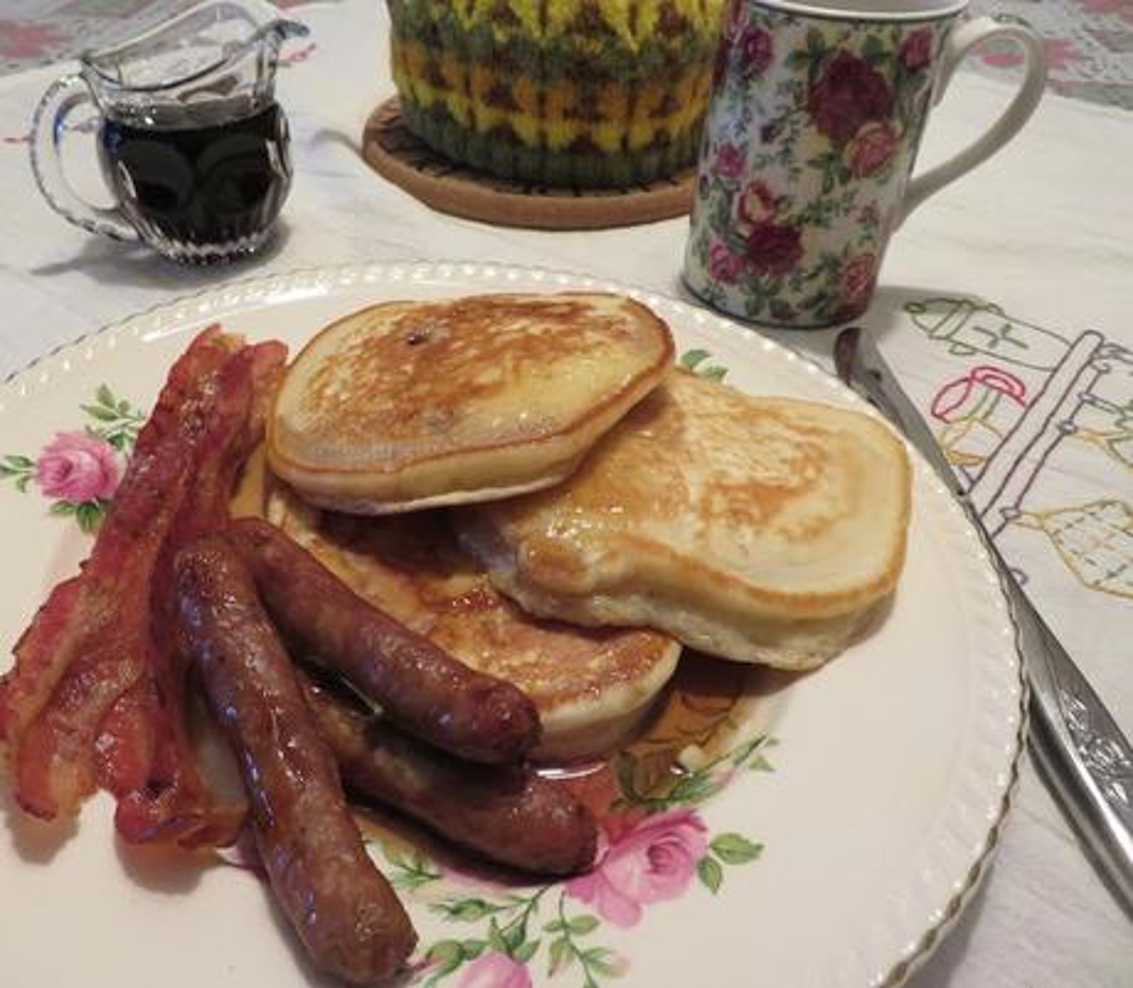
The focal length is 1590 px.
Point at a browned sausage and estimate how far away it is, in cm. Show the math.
Position in the image: (289, 774)
Edge pixels: (195, 543), (373, 981)
Apparent size = √((373 - 195)² + (981 - 543)²) = 473 px
Actual size ≈ 8.9 cm
Distance from the camera = focal length · actual size / apparent size = 1590 · 8.9 / 473 = 29.9 cm
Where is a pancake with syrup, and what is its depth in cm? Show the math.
Position in the image: (715, 528)
Edge pixels: (464, 543), (907, 513)
Apparent size = √((907 - 464)² + (543 - 513)²) = 444 px
Actual size ≈ 9.7 cm
Distance from the camera = focal length · actual size / apparent size = 1590 · 9.7 / 444 = 34.7 cm
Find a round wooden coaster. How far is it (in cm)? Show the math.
Position in the image: (506, 193)
Edge pixels: (363, 156), (685, 213)
Apparent size = √((685 - 363)² + (213 - 156)²) = 327 px
Actual size ≈ 11.4 cm
Distance from the camera = focal length · actual size / apparent size = 1590 · 11.4 / 327 = 55.4 cm
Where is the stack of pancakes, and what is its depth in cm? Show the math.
Position in the image: (582, 501)
Edge pixels: (272, 427), (897, 575)
Apparent size = √((897 - 272)² + (575 - 427)²) = 642 px
Actual size ≈ 14.2 cm
Distance from the camera = focal length · actual size / apparent size = 1590 · 14.2 / 642 = 35.2 cm
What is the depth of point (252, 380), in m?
0.396
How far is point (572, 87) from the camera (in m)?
0.512
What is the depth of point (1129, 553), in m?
0.407
